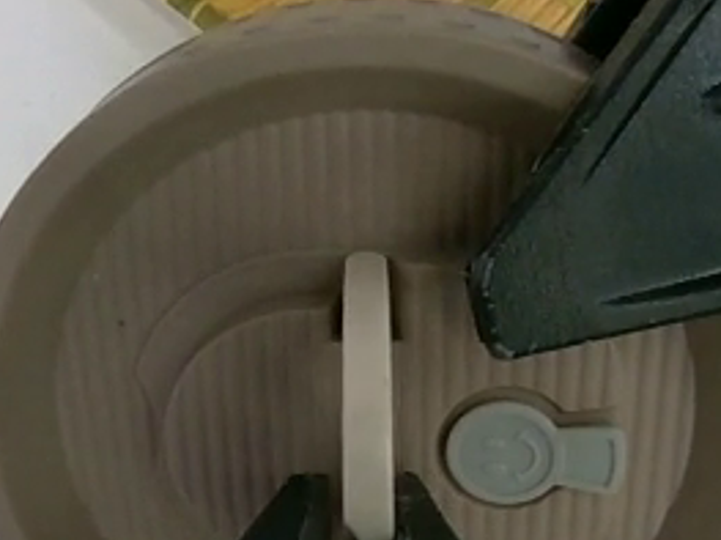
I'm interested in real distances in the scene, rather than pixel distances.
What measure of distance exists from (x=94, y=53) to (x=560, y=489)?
28.9 cm

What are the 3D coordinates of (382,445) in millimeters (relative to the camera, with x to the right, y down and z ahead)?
(3, 22, 131)

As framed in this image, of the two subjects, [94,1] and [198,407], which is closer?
[198,407]

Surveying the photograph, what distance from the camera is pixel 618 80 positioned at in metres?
0.12

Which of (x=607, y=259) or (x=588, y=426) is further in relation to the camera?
(x=588, y=426)

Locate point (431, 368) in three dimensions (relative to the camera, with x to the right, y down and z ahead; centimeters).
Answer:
(1.0, 1.4, 14.7)

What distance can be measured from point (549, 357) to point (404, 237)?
26 millimetres

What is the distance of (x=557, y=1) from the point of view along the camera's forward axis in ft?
1.27

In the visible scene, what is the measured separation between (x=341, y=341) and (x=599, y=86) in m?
0.05

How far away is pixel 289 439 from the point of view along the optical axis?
150 millimetres

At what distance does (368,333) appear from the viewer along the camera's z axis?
0.446 feet

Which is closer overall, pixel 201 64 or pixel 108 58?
pixel 201 64

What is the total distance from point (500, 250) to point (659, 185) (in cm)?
1.9

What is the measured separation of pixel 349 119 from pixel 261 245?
21 millimetres

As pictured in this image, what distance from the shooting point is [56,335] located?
14.8 centimetres

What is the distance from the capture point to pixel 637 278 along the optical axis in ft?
0.40

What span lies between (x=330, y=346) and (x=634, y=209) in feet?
0.15

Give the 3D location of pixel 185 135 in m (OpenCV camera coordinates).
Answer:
(-0.022, -0.017, 0.137)

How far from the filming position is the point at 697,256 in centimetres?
12.3

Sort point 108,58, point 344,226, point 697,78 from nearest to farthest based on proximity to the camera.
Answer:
point 697,78 < point 344,226 < point 108,58

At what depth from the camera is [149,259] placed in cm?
14.5

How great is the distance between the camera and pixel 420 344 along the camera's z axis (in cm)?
14.6

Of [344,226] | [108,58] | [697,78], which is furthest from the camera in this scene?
[108,58]
